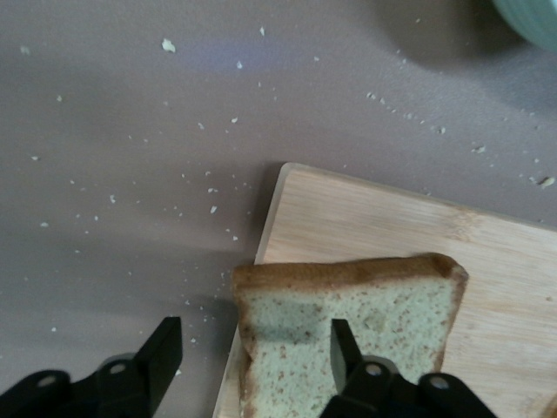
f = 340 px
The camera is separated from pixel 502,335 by 20.5 cm.
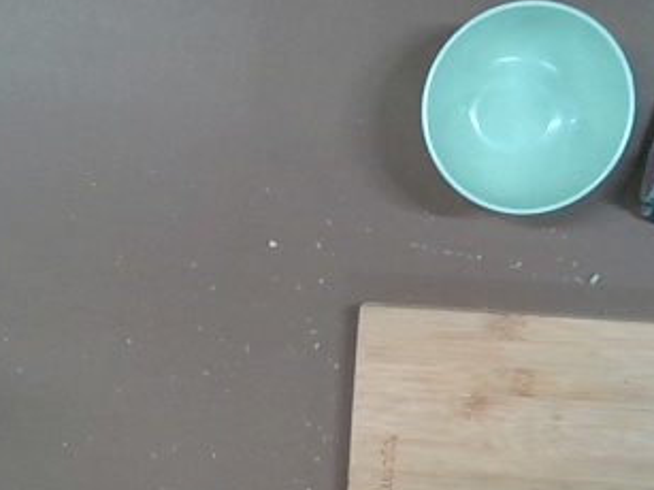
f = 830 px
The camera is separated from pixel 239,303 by 56.0 cm.
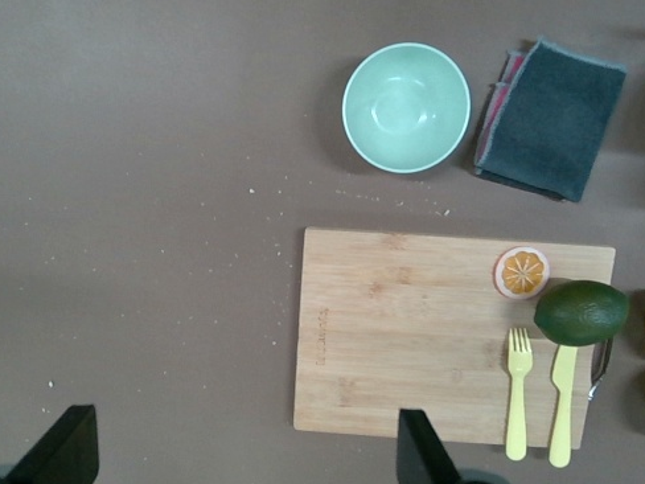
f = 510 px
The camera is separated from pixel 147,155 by 54.4 cm.
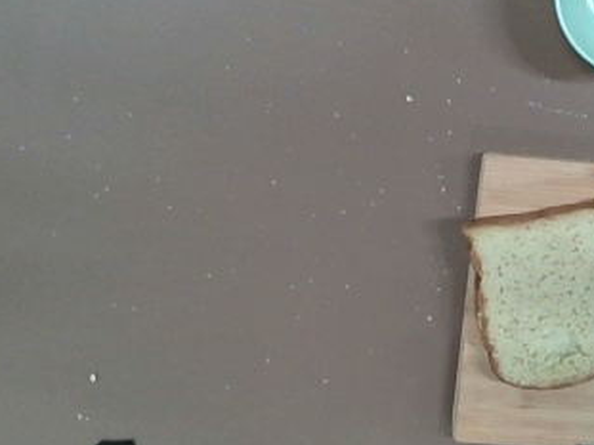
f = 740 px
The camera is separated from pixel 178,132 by 58.4 cm.
